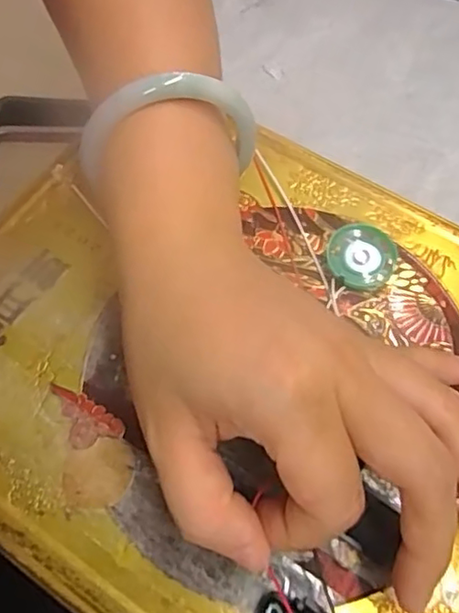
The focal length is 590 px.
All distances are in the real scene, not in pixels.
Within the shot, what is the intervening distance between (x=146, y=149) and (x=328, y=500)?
0.127 metres

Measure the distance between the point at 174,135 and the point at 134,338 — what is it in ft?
0.247

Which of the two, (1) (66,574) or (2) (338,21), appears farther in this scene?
(2) (338,21)

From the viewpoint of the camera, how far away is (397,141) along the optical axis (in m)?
0.281

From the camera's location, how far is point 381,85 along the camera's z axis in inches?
11.71

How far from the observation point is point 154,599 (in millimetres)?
201

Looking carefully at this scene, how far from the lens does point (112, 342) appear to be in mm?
236

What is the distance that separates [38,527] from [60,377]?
0.050 meters

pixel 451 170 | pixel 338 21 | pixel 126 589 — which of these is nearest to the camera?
pixel 126 589

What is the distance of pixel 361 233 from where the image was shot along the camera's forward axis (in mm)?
239

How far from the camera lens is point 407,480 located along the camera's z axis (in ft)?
0.534

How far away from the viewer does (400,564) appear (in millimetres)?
174

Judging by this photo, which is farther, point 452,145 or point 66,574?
point 452,145

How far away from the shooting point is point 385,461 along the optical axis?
0.541ft

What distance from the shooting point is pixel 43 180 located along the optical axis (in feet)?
0.859

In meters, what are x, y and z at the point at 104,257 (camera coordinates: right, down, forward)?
(-0.052, -0.022, 0.251)

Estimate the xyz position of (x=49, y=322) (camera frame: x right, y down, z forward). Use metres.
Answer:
(-0.070, 0.004, 0.241)

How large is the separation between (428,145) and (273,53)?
0.324ft

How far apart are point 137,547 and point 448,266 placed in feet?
0.511

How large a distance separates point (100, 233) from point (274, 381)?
127 millimetres

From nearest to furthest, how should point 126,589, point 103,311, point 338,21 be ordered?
point 126,589, point 103,311, point 338,21

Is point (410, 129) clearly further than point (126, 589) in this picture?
Yes

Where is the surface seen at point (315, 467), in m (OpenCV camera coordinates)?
(0.023, 0.040, 0.161)
